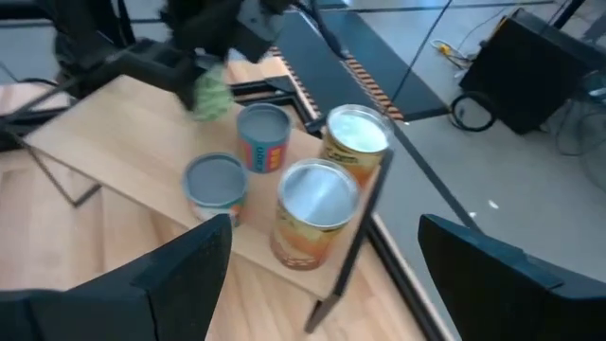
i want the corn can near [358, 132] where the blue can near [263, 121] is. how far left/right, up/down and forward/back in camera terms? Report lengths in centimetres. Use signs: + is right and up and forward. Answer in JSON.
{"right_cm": -10.1, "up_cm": 1.9, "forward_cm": 4.9}
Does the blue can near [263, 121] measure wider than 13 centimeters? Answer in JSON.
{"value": false}
